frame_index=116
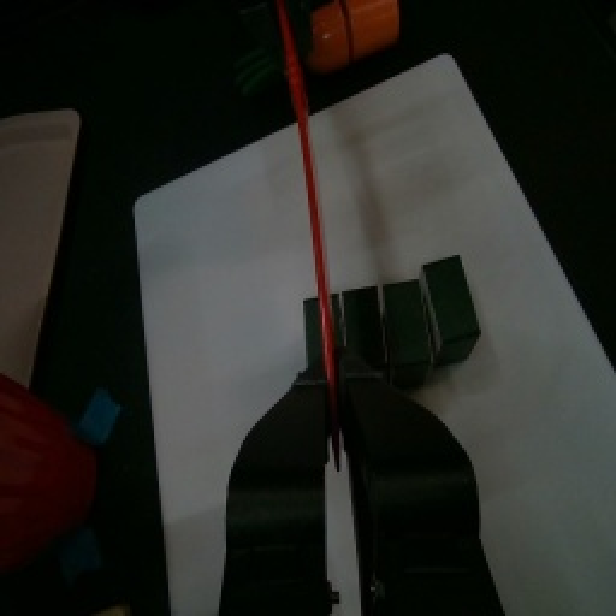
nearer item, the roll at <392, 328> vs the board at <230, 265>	The roll.
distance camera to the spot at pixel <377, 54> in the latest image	286 millimeters.
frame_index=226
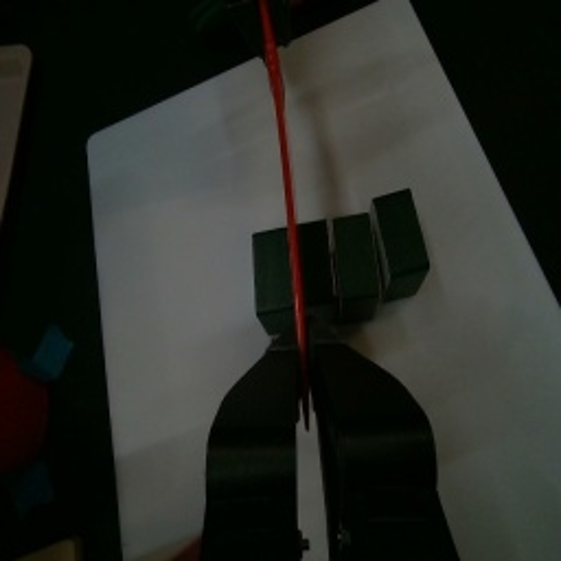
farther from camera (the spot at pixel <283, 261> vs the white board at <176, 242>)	The white board at <176, 242>.
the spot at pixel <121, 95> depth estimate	262 millimeters.
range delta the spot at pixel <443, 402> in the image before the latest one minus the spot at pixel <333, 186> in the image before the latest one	-52 millimeters.
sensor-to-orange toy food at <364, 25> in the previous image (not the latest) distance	259 millimeters.
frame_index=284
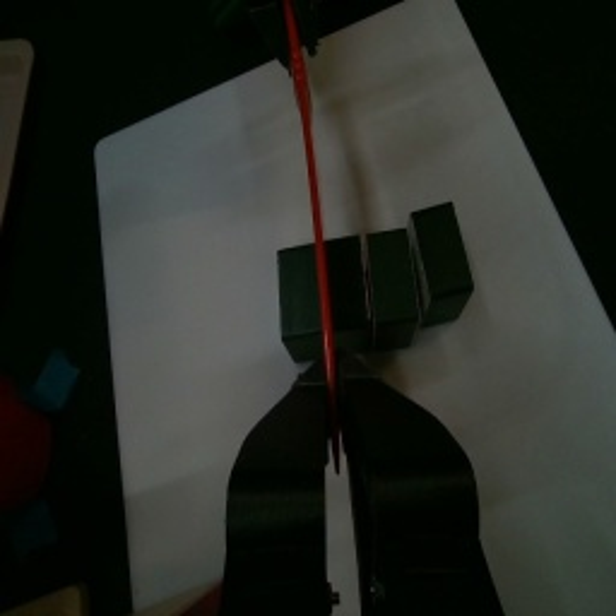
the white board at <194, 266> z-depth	221 millimeters.
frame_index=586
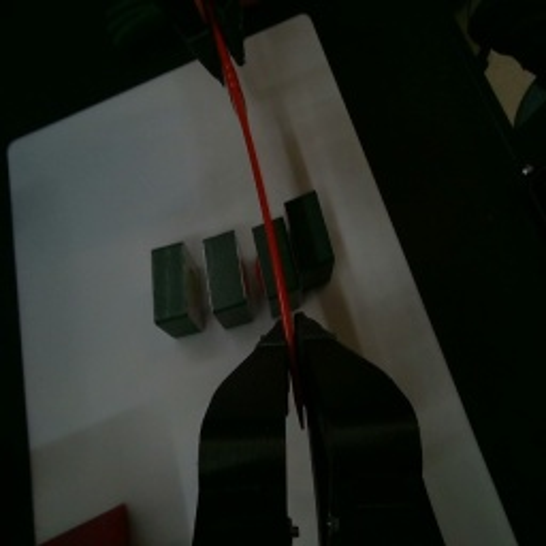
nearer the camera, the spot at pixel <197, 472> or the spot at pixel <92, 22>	The spot at pixel <197, 472>.
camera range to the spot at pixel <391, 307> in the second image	194 millimeters.
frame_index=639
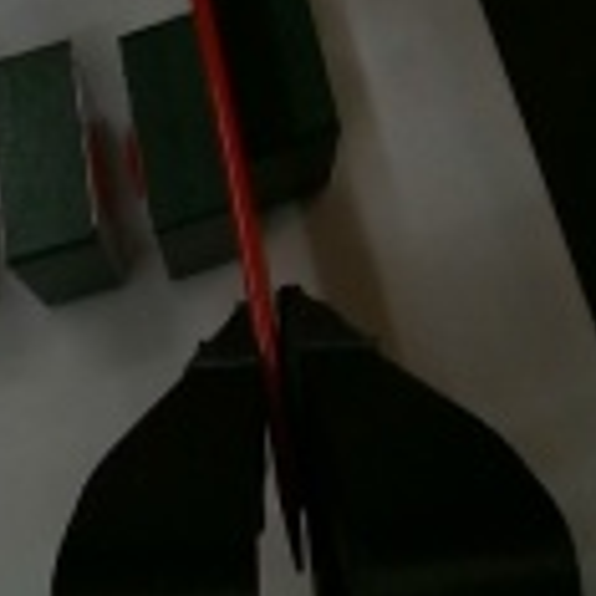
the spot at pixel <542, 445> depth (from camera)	188 millimeters.
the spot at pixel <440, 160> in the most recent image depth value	197 millimeters.
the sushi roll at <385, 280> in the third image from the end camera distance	166 millimeters.
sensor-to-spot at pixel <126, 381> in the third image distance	208 millimeters.
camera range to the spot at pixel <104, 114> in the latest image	194 millimeters.
